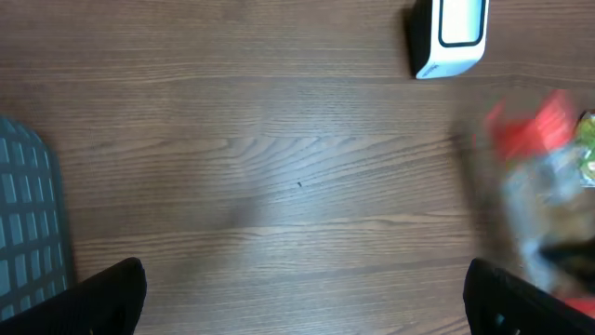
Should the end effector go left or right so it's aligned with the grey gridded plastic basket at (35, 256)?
Left, judging by the image.

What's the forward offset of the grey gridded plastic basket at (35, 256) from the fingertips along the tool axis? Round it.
6 inches forward.

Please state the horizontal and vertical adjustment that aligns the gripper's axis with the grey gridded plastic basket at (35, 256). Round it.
Shift 10 inches left and 5 inches down.

